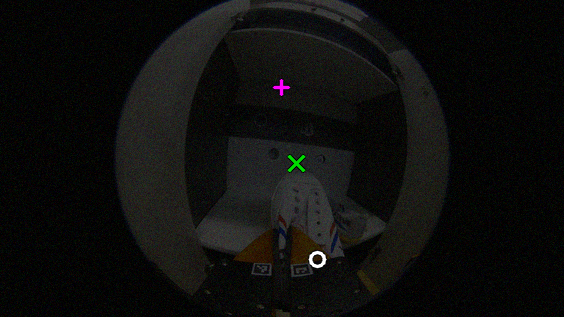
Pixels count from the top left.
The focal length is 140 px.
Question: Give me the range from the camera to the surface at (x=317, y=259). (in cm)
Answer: The depth is 7.2 cm.

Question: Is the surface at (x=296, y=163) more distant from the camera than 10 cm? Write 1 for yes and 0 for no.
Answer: 1

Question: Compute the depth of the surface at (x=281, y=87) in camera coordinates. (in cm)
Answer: 29.8 cm, roughly.

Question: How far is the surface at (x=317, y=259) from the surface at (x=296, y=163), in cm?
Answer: Best guess: 28.1 cm.

